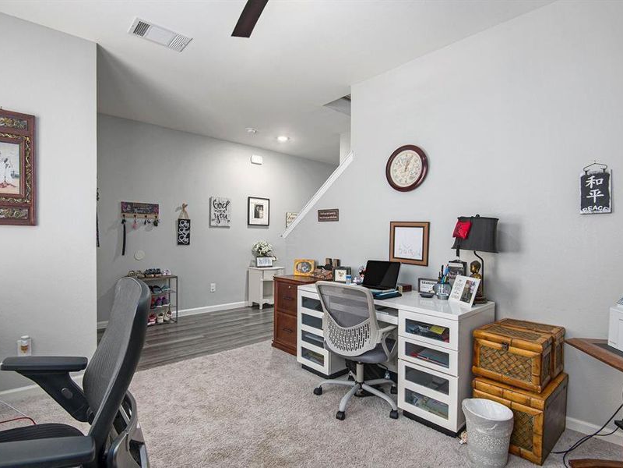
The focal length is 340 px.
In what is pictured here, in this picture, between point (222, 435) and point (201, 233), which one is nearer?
point (222, 435)

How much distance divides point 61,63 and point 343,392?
139 inches

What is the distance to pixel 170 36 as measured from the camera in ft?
8.92

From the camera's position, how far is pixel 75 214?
278 cm

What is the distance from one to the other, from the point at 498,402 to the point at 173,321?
4.19 m

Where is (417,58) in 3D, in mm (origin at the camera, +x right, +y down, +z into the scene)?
(942, -1575, 3067)

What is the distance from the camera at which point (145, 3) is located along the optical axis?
92.5 inches

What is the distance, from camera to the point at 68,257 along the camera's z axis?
2748 millimetres

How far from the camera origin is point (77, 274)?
279 cm

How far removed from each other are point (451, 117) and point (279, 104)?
213 centimetres

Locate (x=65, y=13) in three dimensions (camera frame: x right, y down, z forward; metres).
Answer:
(-1.83, -1.63, 2.47)

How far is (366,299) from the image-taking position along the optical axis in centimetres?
229

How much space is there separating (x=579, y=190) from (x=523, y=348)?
1089 millimetres

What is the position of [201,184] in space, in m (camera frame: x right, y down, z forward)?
(-1.79, -0.80, 5.43)

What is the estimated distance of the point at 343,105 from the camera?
4301mm

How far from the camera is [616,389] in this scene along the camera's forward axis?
2.13 m

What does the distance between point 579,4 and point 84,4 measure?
335 centimetres

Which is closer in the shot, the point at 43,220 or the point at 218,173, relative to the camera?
the point at 43,220

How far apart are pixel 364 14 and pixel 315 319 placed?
249cm

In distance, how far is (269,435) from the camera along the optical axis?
7.06 ft

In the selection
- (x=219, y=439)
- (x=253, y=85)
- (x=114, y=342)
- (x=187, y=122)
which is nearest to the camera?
(x=114, y=342)

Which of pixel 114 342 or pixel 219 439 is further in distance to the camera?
pixel 219 439

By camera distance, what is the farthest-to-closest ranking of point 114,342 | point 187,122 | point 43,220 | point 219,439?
1. point 187,122
2. point 43,220
3. point 219,439
4. point 114,342
